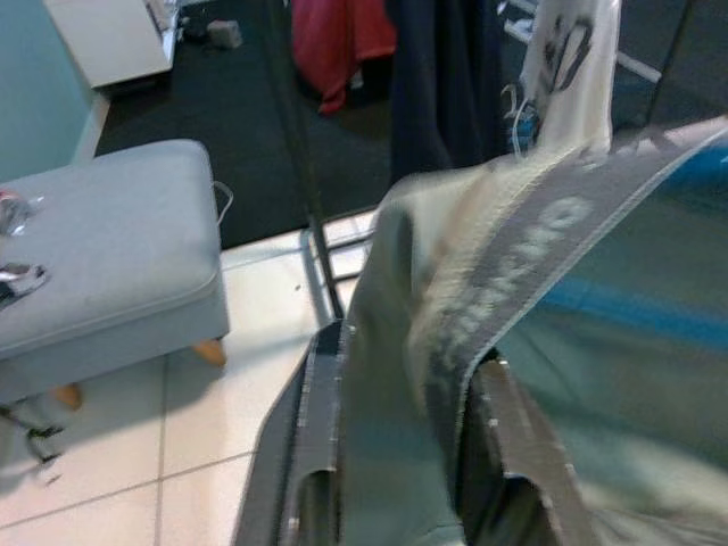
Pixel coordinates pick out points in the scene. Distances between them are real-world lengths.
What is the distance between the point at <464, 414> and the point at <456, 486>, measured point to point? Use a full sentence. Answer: The real-world distance between the point at <464, 414> and the point at <456, 486> is approximately 0.5 inches.
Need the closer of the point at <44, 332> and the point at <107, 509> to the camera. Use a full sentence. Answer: Between the point at <44, 332> and the point at <107, 509>, the lens is nearest to the point at <44, 332>.
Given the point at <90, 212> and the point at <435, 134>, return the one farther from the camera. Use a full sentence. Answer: Of the point at <90, 212> and the point at <435, 134>, the one farther from the camera is the point at <90, 212>.
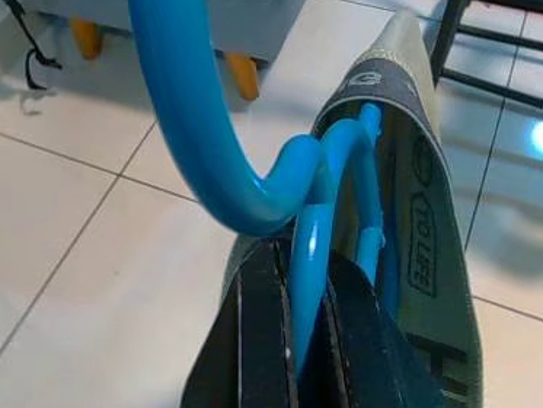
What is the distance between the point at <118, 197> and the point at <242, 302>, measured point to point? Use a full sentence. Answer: The real-world distance between the point at <118, 197> and the point at <242, 302> is approximately 35.8 inches.
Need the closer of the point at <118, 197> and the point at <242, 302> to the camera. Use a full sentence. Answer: Between the point at <118, 197> and the point at <242, 302>, the lens is nearest to the point at <242, 302>.
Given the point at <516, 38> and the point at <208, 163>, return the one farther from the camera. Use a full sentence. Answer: Of the point at <516, 38> and the point at <208, 163>, the one farther from the camera is the point at <516, 38>.
